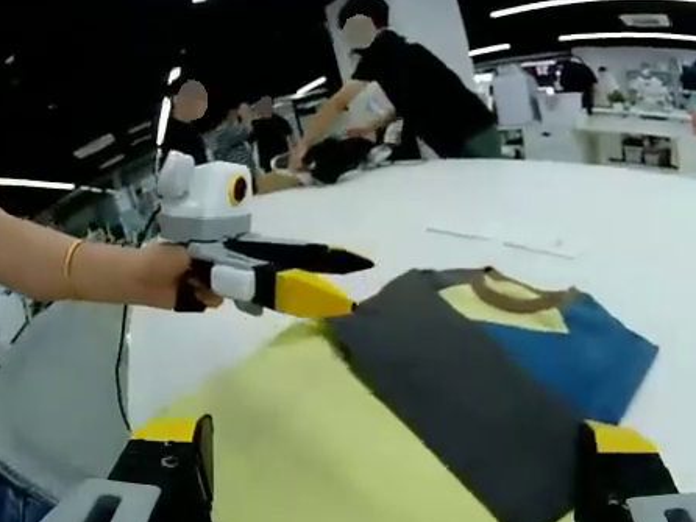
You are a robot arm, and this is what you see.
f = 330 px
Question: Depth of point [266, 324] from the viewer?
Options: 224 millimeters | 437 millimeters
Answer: 437 millimeters

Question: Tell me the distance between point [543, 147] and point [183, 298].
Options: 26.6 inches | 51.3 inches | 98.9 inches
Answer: 98.9 inches

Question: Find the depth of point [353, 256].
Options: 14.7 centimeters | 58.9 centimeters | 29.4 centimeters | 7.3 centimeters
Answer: 29.4 centimeters

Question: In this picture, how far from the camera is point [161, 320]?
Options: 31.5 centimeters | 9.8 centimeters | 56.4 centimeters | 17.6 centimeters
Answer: 56.4 centimeters

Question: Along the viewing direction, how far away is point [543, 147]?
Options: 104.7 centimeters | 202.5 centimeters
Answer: 202.5 centimeters

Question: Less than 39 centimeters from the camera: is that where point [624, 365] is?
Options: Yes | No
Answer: Yes

